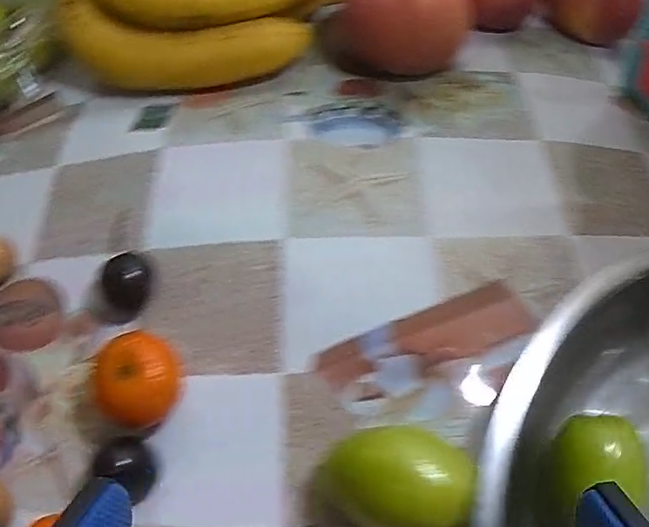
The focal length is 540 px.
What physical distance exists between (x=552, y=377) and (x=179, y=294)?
0.520ft

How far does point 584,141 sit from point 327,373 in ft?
0.63

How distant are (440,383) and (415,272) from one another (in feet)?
0.17

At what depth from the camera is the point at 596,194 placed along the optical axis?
0.817 feet

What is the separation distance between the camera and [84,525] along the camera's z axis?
0.274 ft

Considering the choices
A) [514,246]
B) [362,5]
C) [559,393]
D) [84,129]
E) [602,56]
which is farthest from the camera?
[602,56]

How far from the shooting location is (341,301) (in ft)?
0.74

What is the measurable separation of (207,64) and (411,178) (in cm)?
13.2

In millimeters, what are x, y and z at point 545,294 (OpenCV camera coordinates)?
(97, 12, 222)

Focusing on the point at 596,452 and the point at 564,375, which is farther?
the point at 564,375

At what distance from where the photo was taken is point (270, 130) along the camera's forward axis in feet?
0.91

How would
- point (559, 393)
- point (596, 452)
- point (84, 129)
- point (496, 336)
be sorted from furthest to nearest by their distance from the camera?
point (84, 129), point (496, 336), point (559, 393), point (596, 452)

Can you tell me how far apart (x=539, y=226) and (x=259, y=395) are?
15.0cm

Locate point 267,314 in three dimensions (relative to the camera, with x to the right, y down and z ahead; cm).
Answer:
(-2.4, 2.2, 22.4)

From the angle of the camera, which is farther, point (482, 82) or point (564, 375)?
point (482, 82)

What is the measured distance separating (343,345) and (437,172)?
0.334ft

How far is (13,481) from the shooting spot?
7.56 inches

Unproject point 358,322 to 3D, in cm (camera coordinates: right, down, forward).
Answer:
(1.4, 2.4, 22.0)

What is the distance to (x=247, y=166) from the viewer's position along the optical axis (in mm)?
265

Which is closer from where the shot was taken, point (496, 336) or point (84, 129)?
point (496, 336)

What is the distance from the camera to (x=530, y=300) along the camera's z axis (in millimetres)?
221

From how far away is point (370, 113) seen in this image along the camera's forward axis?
0.923 ft

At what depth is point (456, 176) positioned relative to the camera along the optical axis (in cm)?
25.6
